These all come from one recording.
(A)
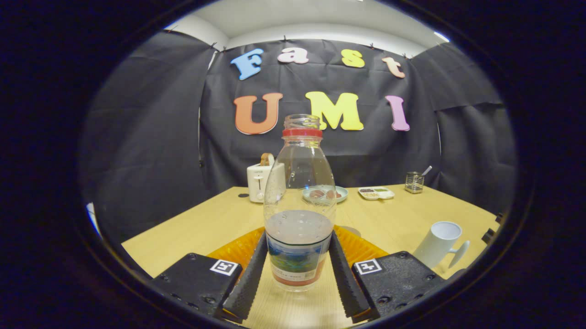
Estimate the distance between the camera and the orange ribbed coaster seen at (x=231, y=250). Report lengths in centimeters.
9.0 centimeters

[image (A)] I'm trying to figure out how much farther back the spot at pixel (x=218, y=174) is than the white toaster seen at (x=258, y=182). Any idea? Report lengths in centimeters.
30.6 centimeters

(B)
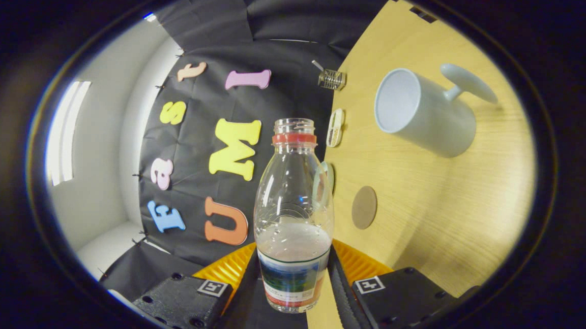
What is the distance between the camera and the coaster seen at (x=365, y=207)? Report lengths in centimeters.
35.8 centimeters

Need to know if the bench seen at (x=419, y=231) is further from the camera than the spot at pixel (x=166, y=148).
no

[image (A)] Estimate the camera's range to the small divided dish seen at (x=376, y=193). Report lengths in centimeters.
60.6 centimeters

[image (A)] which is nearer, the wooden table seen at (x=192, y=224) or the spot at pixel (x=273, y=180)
the spot at pixel (x=273, y=180)

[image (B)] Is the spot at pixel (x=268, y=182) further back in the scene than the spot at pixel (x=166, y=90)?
no

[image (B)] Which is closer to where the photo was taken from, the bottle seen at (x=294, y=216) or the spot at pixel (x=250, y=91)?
the bottle seen at (x=294, y=216)

